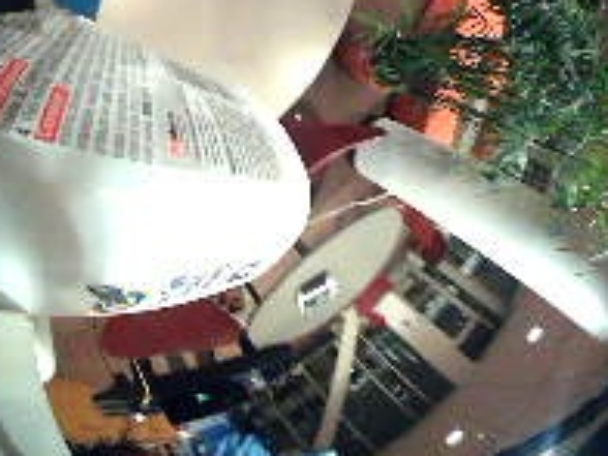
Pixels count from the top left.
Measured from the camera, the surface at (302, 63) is 34 centimetres away.
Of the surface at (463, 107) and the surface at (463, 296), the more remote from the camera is the surface at (463, 296).
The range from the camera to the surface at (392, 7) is 117 centimetres.
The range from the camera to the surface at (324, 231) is 244 centimetres.
